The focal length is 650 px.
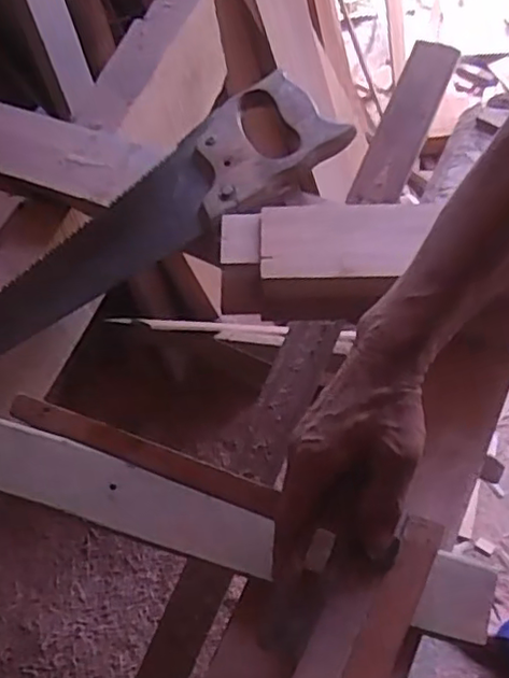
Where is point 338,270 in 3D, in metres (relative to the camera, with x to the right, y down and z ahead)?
(0.066, -0.048, 0.531)

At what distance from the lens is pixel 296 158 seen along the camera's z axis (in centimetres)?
62.7

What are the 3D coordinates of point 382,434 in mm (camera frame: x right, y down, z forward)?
(77, 60, 388)

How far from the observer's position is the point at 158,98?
2.509 ft

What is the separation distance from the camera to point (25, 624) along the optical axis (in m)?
1.076

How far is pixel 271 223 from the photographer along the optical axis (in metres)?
0.550

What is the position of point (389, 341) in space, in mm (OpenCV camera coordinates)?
(83, 6, 408)

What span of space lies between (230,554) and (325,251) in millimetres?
251

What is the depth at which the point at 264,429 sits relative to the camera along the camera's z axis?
72.1cm

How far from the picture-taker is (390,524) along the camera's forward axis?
1.294 ft

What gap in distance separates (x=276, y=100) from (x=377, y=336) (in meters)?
0.346

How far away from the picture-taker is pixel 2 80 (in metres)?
0.931

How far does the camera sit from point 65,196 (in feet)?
2.174

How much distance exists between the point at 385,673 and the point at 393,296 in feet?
0.780

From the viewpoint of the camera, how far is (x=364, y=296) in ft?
1.811
